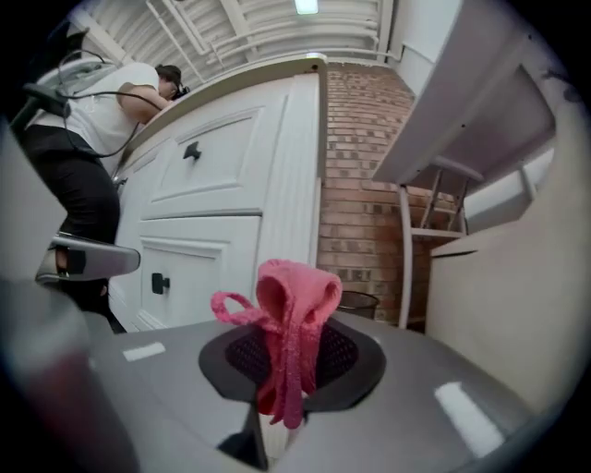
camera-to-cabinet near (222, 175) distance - 0.168 m
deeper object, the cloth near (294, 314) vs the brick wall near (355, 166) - the brick wall
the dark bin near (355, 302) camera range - 0.491 m
